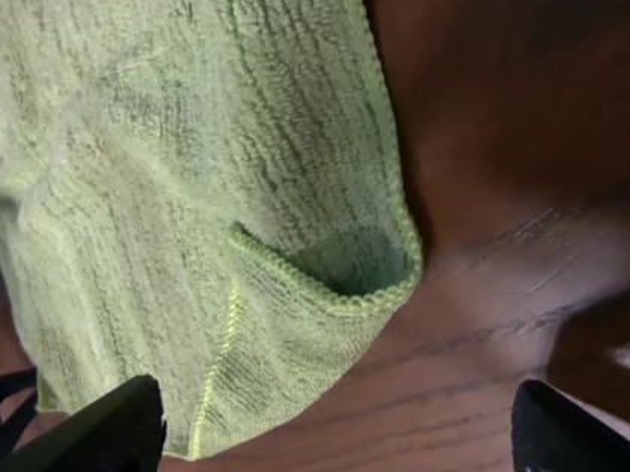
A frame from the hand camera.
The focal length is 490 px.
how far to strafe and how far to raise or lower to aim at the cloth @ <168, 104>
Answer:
left by 50mm, up by 46mm
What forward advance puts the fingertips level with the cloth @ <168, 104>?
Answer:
78mm
